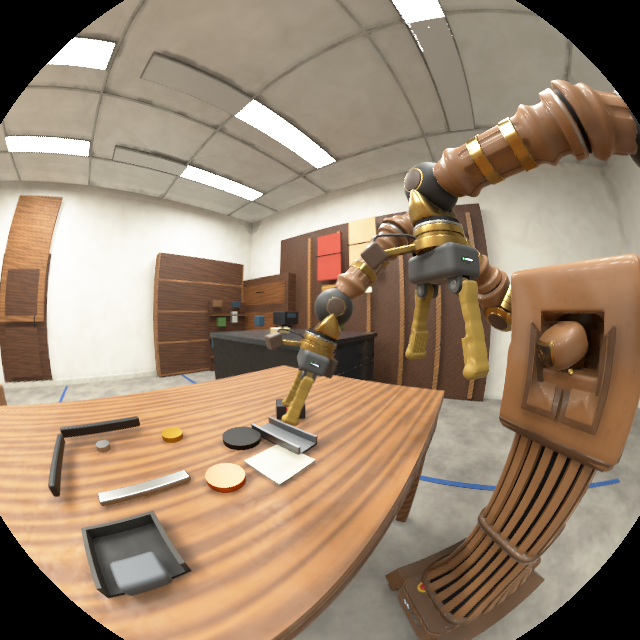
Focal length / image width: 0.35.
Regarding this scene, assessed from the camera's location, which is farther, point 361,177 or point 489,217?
point 361,177

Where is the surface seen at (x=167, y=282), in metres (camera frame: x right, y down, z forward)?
(-2.679, -0.659, 3.310)

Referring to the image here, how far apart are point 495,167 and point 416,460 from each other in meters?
0.529

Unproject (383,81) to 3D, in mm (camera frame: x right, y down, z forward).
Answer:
(620, -2329, 1251)

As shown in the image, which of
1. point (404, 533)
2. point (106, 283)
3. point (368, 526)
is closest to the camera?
point (368, 526)

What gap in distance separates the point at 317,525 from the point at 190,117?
3.270 m

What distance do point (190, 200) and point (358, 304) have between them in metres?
3.841

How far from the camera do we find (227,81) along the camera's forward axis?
3.854 feet

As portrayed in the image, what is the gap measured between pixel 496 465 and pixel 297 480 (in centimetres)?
170.6

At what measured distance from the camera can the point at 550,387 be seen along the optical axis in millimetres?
246

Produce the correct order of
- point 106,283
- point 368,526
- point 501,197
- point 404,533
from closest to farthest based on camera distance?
point 368,526
point 404,533
point 501,197
point 106,283

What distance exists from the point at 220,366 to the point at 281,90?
3.236 m

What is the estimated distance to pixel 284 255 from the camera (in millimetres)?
4261

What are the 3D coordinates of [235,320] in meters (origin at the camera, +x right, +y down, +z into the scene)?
(-1.705, 0.010, 4.346)

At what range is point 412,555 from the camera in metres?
0.566

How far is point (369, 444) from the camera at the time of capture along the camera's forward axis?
49.1cm

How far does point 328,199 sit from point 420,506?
14.488 feet

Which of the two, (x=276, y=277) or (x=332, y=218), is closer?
(x=332, y=218)

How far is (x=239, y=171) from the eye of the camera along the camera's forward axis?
2.913m

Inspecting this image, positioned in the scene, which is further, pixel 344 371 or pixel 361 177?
pixel 361 177

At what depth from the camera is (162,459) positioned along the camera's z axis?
13.66 inches

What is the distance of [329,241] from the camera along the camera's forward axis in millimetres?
3478

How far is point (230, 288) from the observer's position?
14.501 ft
